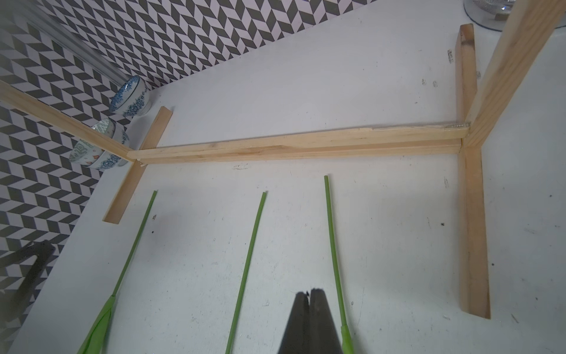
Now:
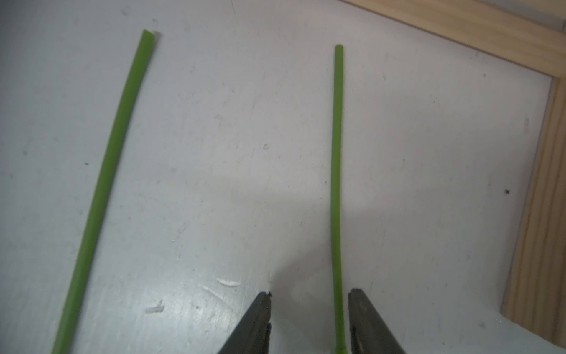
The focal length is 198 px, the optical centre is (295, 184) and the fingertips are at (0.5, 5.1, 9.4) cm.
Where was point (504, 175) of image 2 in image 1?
[437, 215]
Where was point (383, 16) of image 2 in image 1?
[350, 156]
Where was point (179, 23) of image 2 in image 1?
[273, 184]
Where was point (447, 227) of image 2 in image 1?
[403, 252]
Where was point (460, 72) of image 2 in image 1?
[396, 167]
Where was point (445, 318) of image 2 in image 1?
[414, 311]
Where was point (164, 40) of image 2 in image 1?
[269, 193]
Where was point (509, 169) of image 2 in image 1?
[440, 210]
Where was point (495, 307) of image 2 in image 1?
[454, 303]
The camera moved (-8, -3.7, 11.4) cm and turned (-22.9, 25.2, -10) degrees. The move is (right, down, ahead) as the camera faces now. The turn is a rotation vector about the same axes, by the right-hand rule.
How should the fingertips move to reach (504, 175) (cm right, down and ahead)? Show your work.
Same point in image 1: (437, 215)
Lens distortion: small
Without the rotation = (437, 215) rotated by (22.9, -25.2, 10) degrees = (332, 149)
Shift in x = 332 - 504 = -172 px
Pixels from centre = 332 - 295 = 37 px
Depth = (focal length · move right - pixels from centre · move ahead) / shift = (198 · (-8) - 37 · 11.4) / (-172) = (-1584 - 421.8) / (-172) = -2005.8 / (-172) = 11.7 cm
Right of the camera = (x - centre x) · depth / focal length = (504 - 295) · 11.7 / 198 = 12.3 cm
Down from the camera = (y - centre y) · depth / focal length = (175 - 184) · 11.7 / 198 = -0.5 cm
Offset = (right, down, depth) - fingertips = (12.3, -0.5, 11.7) - (0.5, 5.1, 9.4) = (11.8, -5.6, 2.3) cm
If I closed now, would that point be between the fingertips? no
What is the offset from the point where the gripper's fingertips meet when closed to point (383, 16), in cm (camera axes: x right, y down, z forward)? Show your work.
Same point in image 1: (350, 156)
Lens distortion: small
Without the rotation = (350, 156) rotated by (22.9, -25.2, 10) degrees = (274, 71)
Shift in x = 274 - 383 = -109 px
Pixels from centre = 274 - 295 = -21 px
Depth = (focal length · move right - pixels from centre · move ahead) / shift = (198 · (-8) - (-21) · 11.4) / (-109) = (-1584 - (-239.4)) / (-109) = -1344.6 / (-109) = 12.3 cm
Right of the camera ≈ 5.5 cm
Down from the camera ≈ -9.8 cm
Offset = (right, down, depth) - fingertips = (5.5, -9.8, 12.3) - (0.5, 5.1, 9.4) = (5.0, -14.9, 2.9) cm
If I closed now, would that point be between the fingertips? no
